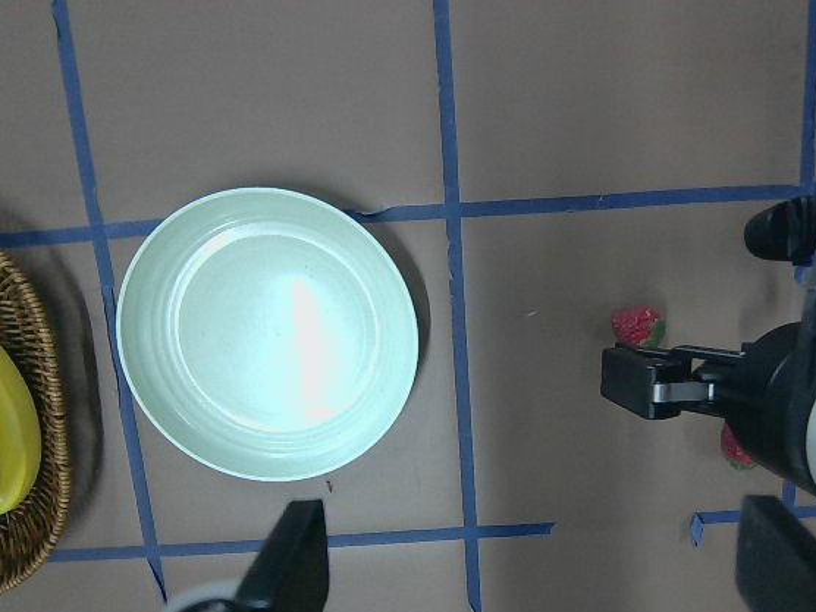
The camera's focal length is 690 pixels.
| fingertip distance (the pale mint-green plate at [269, 326]) | 13.9 inches |
